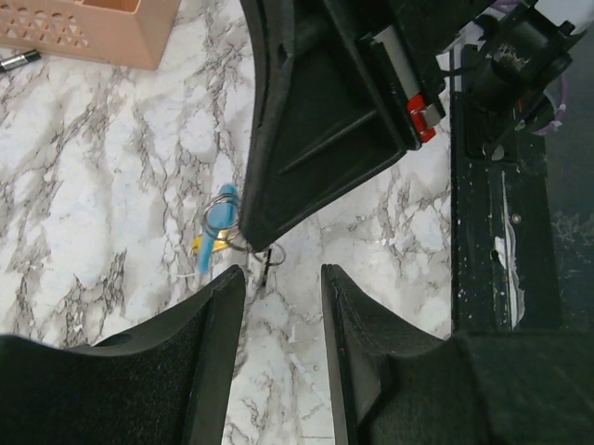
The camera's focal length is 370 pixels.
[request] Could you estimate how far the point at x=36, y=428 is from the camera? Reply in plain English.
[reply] The point at x=36, y=428 sits about 3.6 centimeters away.
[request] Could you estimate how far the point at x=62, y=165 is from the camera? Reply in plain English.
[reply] The point at x=62, y=165 sits about 43.5 centimeters away.
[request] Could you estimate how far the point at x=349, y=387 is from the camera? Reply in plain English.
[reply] The point at x=349, y=387 sits about 7.4 centimeters away.
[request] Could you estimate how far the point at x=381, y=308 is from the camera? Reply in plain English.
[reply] The point at x=381, y=308 sits about 9.6 centimeters away.
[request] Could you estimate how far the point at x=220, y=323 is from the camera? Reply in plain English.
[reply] The point at x=220, y=323 sits about 10.1 centimeters away.
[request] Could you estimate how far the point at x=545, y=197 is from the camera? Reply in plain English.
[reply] The point at x=545, y=197 sits about 47.3 centimeters away.
